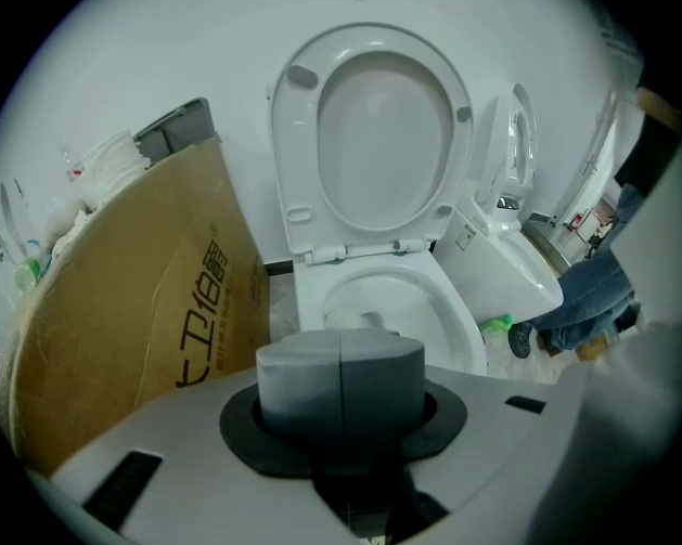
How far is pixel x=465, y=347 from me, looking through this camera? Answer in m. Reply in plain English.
Roughly 0.269 m from the viewpoint.

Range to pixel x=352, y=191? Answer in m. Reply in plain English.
0.261 m.

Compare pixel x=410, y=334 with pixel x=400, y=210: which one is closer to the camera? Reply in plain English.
pixel x=400, y=210

